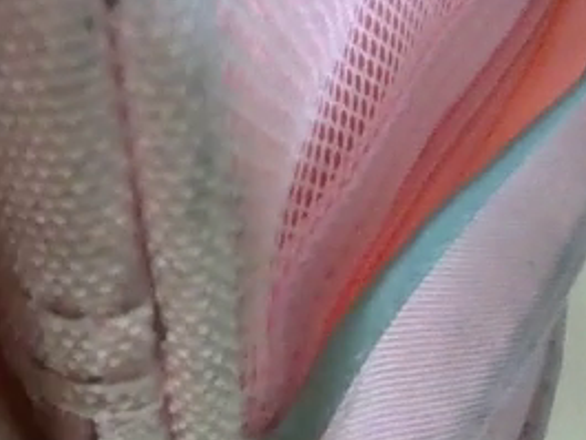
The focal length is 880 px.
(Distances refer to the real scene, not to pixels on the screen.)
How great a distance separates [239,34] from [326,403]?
3.8 centimetres

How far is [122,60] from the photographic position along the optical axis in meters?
0.061

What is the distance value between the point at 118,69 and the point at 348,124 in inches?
1.41

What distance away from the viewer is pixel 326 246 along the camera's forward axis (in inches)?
3.55

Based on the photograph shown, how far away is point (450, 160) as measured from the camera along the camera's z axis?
113mm

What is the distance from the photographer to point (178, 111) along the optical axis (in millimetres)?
63

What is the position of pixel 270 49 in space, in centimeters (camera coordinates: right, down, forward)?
(-0.2, -1.4, 7.4)

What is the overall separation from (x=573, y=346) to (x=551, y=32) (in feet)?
2.084

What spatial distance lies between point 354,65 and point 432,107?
2.2 centimetres

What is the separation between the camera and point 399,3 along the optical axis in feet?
0.326

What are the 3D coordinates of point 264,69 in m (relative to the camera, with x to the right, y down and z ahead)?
(-0.003, -0.012, 0.074)

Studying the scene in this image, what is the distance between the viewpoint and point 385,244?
0.332 ft

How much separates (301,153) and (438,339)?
0.147 ft

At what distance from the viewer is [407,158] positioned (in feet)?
0.350

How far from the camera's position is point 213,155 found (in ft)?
0.216

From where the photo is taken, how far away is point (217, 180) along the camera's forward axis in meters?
0.066

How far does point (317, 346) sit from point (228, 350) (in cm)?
1.8

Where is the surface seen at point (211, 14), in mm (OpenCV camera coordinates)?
(-6, -15, 64)
